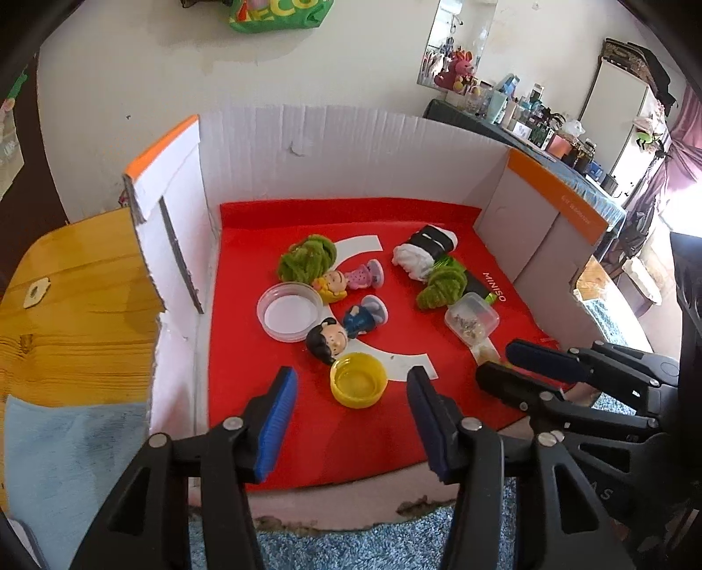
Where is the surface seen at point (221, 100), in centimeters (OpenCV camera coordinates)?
(-50.1, -78.2, 71.9)

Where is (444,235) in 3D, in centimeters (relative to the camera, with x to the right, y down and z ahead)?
(8.0, -6.0, 21.7)

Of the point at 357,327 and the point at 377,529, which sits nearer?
the point at 377,529

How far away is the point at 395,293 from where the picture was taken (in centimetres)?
19.5

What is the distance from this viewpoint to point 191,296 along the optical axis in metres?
0.150

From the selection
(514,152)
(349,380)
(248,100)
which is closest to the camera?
(349,380)

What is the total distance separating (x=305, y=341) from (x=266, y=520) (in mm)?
105

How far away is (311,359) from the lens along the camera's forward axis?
152mm

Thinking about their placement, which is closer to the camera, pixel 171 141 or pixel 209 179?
pixel 171 141

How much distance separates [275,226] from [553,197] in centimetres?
23.9

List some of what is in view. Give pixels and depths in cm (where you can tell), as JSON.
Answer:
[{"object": "clear lid", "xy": [290, 311]}, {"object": "red mat", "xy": [246, 351], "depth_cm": 14.9}, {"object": "yellow cap", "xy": [359, 386], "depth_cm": 14.0}]

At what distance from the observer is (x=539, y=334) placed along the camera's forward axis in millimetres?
186

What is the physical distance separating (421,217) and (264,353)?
192 mm

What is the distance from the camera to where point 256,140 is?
160mm

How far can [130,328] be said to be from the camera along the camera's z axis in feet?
0.482

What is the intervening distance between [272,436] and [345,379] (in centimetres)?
6.4

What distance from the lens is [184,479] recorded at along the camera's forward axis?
61 mm

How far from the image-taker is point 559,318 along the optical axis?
177 mm
